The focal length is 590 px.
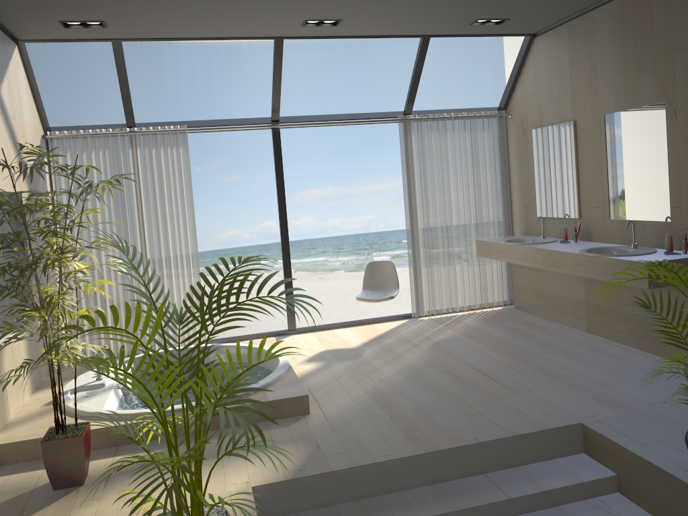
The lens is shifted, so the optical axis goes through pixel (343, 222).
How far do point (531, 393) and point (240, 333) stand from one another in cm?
1299

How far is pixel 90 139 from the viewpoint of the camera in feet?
17.4

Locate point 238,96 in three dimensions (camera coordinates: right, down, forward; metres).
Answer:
(-2.80, -3.35, 15.82)

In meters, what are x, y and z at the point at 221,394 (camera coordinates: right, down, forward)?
(-0.44, 0.62, 2.14)

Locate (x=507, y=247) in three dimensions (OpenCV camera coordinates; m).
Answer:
(1.53, 0.24, 5.57)

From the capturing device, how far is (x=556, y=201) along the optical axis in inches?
221

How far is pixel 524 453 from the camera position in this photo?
3.23 m

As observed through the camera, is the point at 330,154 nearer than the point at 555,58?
No

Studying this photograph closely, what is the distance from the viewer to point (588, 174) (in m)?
5.17

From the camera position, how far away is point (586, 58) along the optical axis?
5058 millimetres

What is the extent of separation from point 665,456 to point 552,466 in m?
0.57

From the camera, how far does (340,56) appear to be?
16132 mm

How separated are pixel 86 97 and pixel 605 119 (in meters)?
12.8

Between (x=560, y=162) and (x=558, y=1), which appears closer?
(x=558, y=1)

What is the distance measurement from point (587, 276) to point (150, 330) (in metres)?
3.83

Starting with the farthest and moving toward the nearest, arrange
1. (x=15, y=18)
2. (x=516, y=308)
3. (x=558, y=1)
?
(x=516, y=308)
(x=558, y=1)
(x=15, y=18)

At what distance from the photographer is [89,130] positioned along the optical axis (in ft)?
17.3

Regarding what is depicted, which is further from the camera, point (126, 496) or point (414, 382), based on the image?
point (414, 382)

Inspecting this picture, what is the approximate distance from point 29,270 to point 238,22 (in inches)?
101

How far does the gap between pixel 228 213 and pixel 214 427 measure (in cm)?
1253

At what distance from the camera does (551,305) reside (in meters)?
5.64

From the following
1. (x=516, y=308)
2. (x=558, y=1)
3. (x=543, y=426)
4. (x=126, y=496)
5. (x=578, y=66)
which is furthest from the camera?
(x=516, y=308)

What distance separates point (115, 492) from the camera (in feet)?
9.57
